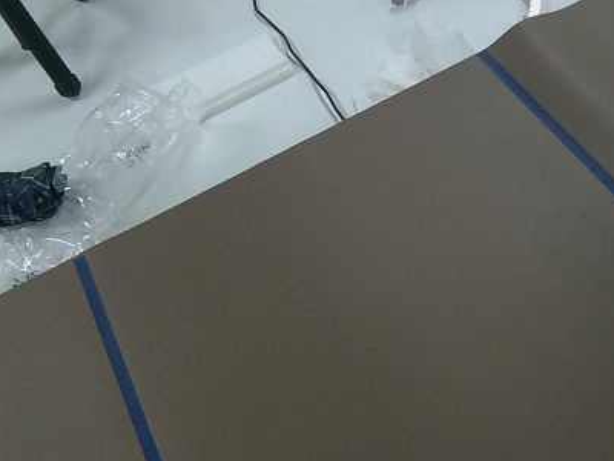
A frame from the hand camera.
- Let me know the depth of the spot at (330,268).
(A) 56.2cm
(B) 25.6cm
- (A)
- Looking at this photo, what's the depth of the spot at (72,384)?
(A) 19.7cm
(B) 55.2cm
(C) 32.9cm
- (B)
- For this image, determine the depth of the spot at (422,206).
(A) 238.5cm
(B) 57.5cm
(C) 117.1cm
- (B)
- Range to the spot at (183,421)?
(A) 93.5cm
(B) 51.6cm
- (B)
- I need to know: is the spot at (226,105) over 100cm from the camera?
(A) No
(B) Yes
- (A)
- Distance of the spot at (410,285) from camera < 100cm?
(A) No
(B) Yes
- (B)
